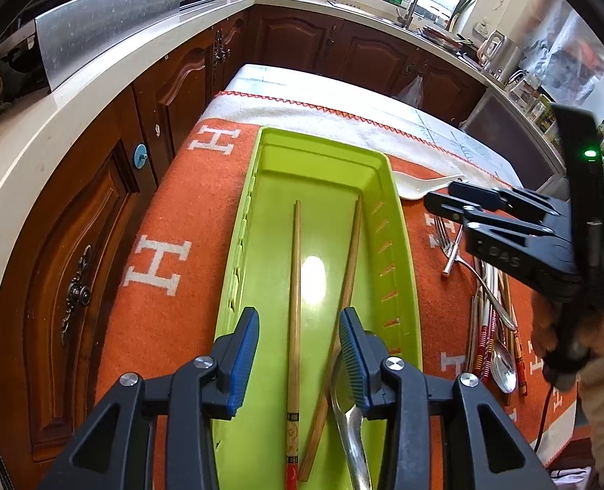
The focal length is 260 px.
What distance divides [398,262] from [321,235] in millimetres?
69

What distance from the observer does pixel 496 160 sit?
449 mm

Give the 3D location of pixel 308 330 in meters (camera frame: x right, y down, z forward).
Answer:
(0.005, 0.059, 0.171)

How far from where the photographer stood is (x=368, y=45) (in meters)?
0.778

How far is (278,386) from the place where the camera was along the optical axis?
14.6cm

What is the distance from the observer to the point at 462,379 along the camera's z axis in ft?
0.206

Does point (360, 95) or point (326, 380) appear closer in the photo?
point (326, 380)

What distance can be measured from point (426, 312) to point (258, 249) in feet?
0.503

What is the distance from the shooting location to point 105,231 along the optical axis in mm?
249

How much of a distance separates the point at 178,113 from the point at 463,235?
0.515m

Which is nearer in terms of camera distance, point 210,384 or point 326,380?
point 210,384

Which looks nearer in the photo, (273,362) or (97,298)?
(273,362)

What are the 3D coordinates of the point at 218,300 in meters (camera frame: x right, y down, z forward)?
(-0.057, 0.038, 0.166)

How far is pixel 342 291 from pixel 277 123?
21.2 centimetres

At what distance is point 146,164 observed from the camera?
0.329 metres

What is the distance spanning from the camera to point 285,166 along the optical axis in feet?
0.757

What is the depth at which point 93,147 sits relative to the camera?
186mm

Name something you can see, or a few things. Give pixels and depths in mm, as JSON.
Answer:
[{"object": "metal spoon", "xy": [350, 434], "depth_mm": 127}]
